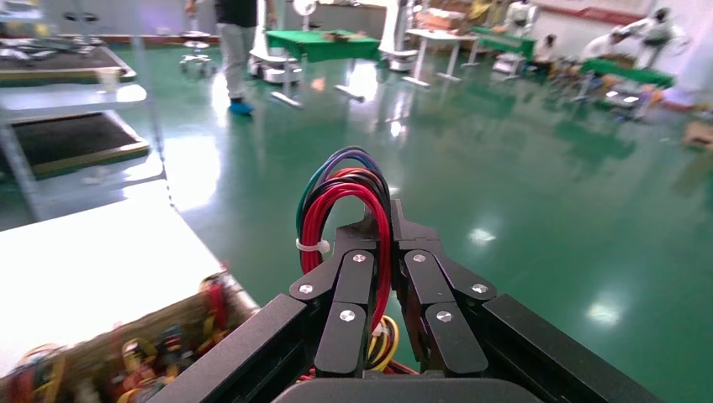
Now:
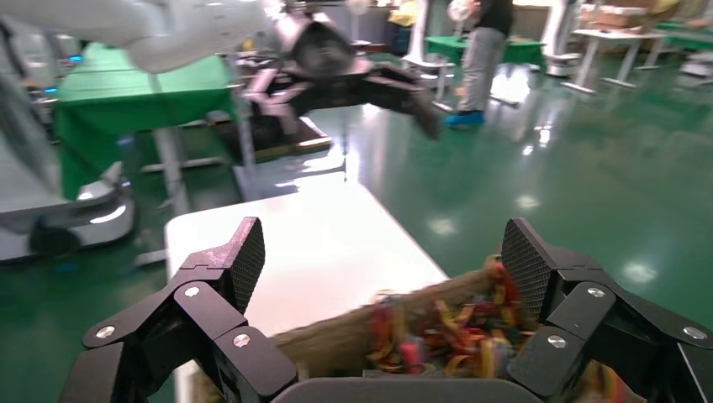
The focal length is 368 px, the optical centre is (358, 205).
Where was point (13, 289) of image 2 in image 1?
out of view
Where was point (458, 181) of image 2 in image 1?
[305, 177]
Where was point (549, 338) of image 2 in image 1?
on the gripper
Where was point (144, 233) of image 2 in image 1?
out of view
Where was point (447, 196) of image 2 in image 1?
[294, 193]
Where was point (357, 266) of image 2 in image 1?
[139, 292]
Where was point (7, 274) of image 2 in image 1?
out of view
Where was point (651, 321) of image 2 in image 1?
on the gripper
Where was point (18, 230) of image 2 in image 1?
out of view
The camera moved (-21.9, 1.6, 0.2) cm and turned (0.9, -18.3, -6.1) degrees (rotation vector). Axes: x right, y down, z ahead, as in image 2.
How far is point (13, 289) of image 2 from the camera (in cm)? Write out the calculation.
Same point in image 1: out of view, so can't triangulate
Depth by eye ≈ 152.5 cm
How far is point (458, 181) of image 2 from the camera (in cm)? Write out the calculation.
Same point in image 1: (305, 177)
Lens distortion: small
Without the rotation = (305, 177) rotated by (-0.9, 18.3, 6.1) degrees = (426, 184)
Parallax in x = 426 − 458 = -32 px
Pixels from centre = 426 − 358 = 68 px
Depth = (focal length × move right − pixels from centre × move ahead) ÷ parallax = (368 × (-21.9) − 68 × 0.2) ÷ (-32) = (-8059.2 − 13.6) ÷ (-32) = -8072.8 ÷ (-32) = 252.3 cm
